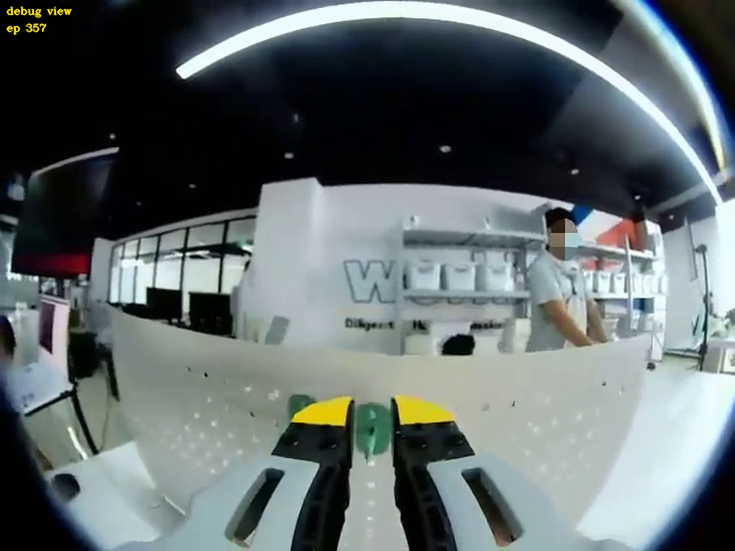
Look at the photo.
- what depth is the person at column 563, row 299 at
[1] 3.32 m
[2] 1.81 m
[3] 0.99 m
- 3
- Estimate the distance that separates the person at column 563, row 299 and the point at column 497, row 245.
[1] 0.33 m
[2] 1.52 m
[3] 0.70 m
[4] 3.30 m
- 2
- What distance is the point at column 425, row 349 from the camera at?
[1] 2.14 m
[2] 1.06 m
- 1
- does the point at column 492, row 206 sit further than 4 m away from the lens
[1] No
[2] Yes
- 1
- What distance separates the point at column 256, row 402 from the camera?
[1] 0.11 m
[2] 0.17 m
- 2
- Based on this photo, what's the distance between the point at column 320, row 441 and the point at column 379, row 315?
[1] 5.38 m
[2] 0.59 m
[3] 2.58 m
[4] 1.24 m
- 3
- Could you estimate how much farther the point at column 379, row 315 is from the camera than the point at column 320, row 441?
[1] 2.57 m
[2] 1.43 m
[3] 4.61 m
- 1
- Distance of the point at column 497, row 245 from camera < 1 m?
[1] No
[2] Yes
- 1
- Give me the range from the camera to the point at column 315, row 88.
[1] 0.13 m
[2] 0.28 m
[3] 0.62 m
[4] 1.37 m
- 4
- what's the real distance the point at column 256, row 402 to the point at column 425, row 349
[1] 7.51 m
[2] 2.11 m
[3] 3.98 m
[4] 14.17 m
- 2
